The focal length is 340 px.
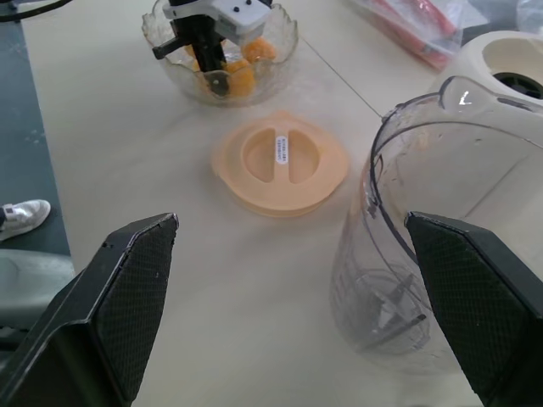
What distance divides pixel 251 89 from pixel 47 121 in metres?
0.25

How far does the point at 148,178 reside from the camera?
35.7 centimetres

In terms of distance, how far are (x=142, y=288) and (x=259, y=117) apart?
0.36m

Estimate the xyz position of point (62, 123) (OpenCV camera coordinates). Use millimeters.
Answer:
(-251, -97, 402)

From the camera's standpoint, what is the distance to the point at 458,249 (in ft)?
0.25

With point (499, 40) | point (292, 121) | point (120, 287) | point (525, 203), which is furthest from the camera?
point (292, 121)

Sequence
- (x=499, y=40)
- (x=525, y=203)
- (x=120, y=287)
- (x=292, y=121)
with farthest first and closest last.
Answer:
(x=292, y=121) > (x=499, y=40) > (x=525, y=203) > (x=120, y=287)

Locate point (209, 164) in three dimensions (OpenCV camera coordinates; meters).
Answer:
(-0.067, -0.043, 0.370)

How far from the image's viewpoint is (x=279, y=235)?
325 mm

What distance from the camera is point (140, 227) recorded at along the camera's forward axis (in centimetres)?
8.1

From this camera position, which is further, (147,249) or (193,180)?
(193,180)

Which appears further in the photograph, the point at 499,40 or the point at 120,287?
the point at 499,40

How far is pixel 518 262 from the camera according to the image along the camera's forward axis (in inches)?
2.60

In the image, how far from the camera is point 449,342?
8.1 cm

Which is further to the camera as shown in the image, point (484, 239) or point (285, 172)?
point (285, 172)

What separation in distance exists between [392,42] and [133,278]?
0.57 meters

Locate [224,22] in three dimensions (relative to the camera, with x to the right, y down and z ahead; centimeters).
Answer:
(-4.4, -17.2, 31.9)

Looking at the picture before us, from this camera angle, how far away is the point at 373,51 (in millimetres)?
510

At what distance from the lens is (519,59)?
283 mm

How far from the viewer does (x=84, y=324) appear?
0.05 m

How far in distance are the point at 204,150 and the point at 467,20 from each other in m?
0.42

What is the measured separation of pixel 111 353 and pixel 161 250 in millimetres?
31

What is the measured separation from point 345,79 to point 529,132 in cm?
31.5
